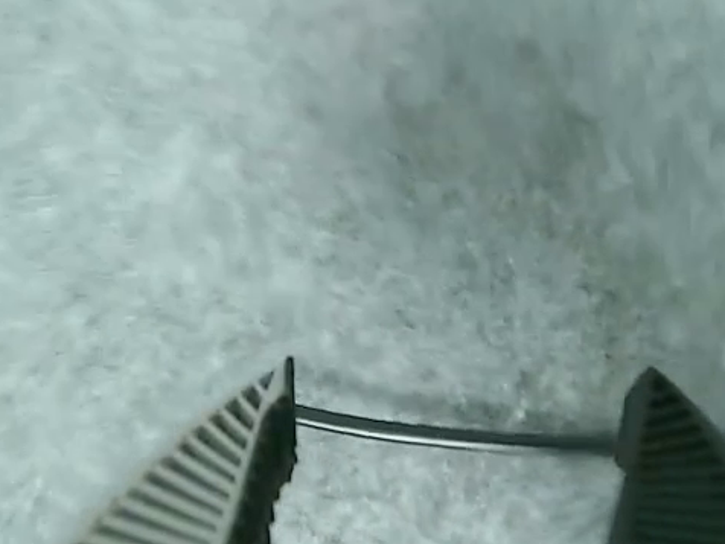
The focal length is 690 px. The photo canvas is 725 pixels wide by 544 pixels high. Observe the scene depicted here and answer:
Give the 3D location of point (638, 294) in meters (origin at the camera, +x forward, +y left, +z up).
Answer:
(0.176, -0.071, -0.006)

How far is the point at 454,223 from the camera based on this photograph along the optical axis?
0.619 ft

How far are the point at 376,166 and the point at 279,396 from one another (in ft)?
0.32

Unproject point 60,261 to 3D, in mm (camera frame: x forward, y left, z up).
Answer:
(223, 98, 3)

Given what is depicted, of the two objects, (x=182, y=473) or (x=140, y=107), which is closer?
(x=182, y=473)

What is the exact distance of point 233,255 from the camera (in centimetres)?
20.7

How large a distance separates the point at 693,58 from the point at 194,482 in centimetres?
15.5

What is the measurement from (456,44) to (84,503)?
0.18 m

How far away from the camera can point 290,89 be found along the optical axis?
0.20m

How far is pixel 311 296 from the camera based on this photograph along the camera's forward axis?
0.657ft

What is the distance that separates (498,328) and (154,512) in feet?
0.38

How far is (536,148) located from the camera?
183 mm

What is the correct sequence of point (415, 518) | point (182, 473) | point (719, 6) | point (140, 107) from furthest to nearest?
point (140, 107) → point (415, 518) → point (719, 6) → point (182, 473)

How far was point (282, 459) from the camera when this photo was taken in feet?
0.37

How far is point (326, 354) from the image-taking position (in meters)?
0.20

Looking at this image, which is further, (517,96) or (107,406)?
(107,406)

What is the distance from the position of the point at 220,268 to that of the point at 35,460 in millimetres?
91

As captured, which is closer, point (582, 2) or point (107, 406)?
point (582, 2)

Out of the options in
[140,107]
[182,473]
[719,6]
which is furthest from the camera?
[140,107]

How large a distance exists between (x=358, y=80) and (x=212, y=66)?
0.154 feet

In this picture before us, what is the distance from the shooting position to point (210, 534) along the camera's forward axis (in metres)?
0.09

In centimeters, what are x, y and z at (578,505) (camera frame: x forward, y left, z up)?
(18.0, -5.6, -6.1)

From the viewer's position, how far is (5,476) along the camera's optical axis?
22.9cm
